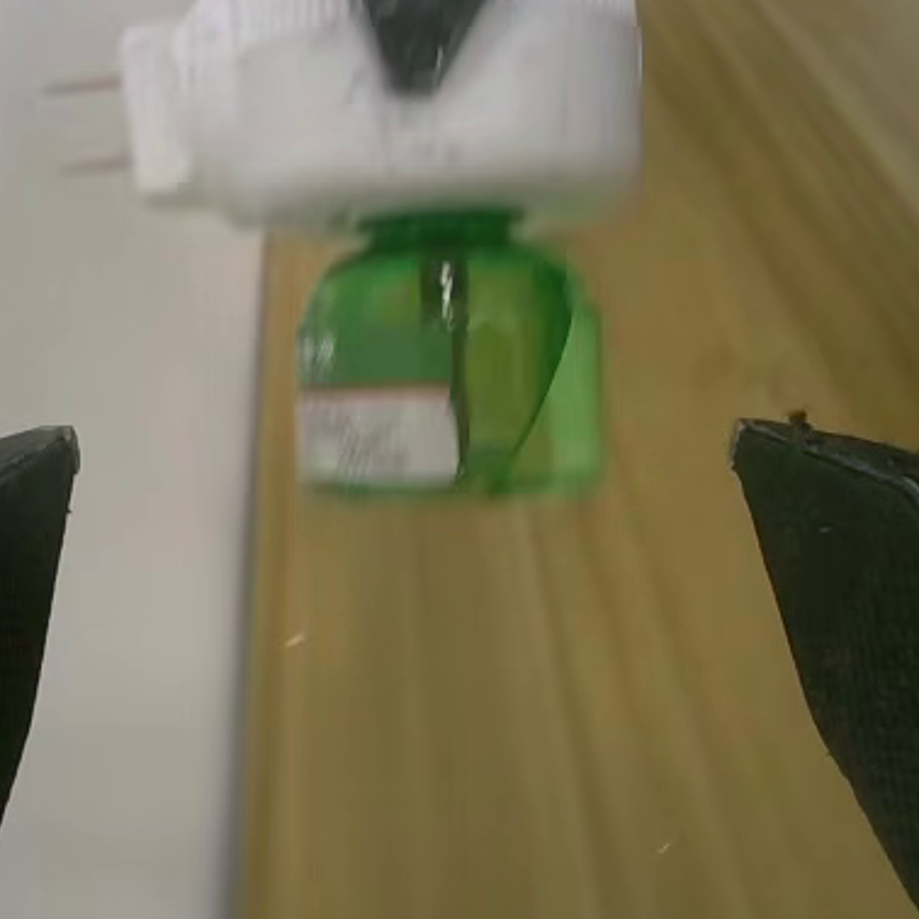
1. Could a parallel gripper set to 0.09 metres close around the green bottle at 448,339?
yep
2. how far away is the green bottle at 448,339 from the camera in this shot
It's about 11.1 centimetres away.
